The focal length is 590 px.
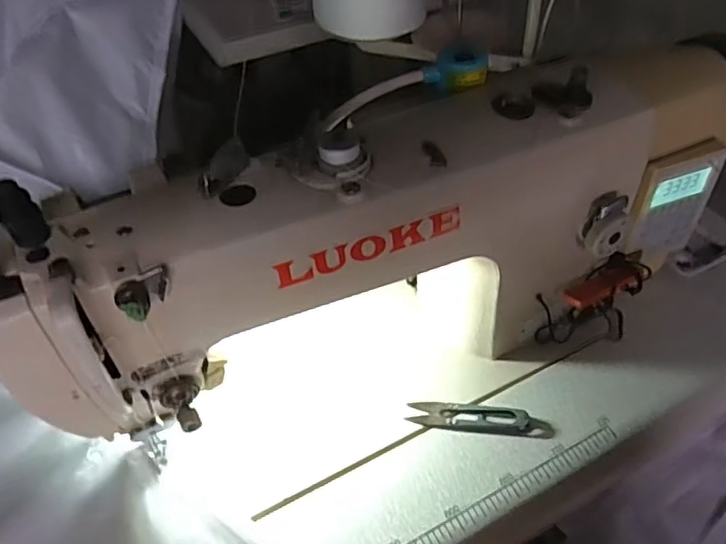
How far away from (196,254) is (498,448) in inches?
11.18

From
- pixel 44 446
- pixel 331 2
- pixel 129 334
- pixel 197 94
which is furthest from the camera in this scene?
pixel 197 94

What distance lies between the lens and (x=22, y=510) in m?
0.45

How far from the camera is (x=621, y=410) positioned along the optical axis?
48.5cm

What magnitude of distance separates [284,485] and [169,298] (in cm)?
20.2

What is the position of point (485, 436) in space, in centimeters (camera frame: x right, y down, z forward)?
(10.3, 13.7, 47.5)

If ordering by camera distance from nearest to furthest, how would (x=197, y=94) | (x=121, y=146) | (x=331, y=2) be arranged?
(x=331, y=2)
(x=121, y=146)
(x=197, y=94)

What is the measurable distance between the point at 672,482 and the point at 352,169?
0.54 meters

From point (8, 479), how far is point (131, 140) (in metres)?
0.69

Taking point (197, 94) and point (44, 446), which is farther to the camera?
point (197, 94)

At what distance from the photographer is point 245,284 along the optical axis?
35.6 centimetres

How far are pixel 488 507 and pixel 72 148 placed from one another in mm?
832

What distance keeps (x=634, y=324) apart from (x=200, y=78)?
1.33m

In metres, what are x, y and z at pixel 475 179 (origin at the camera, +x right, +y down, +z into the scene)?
(0.075, -0.060, 0.382)

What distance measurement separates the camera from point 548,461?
1.506ft

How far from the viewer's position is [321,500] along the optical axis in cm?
45.0

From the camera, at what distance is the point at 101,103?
1.00m

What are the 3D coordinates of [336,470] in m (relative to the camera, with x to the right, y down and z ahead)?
(-0.019, 0.159, 0.468)

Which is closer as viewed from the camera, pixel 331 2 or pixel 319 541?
pixel 319 541

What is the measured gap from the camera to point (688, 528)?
604mm

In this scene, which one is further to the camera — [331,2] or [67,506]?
[331,2]

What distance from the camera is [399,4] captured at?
76.7 cm

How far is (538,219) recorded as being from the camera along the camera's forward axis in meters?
0.42
